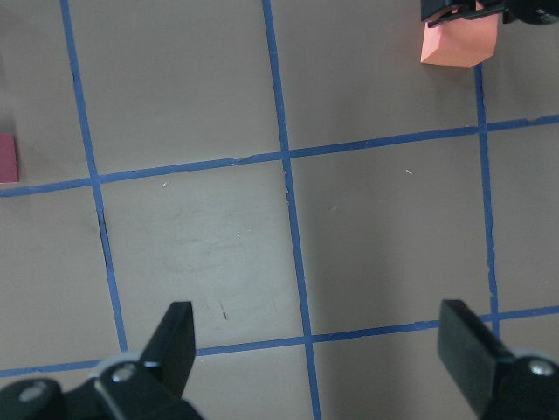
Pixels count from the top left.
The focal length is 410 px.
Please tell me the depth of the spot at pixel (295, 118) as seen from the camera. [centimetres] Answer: 49.2 centimetres, roughly.
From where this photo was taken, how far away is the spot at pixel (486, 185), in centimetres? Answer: I'd estimate 49.8 centimetres.
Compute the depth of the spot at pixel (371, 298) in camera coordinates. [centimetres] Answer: Somewhere near 51.7 centimetres.
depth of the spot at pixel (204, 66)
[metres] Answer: 0.486 metres or so.
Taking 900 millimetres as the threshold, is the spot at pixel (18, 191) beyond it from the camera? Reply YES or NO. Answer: NO.
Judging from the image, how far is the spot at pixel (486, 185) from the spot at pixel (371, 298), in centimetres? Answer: I get 19.7 centimetres.
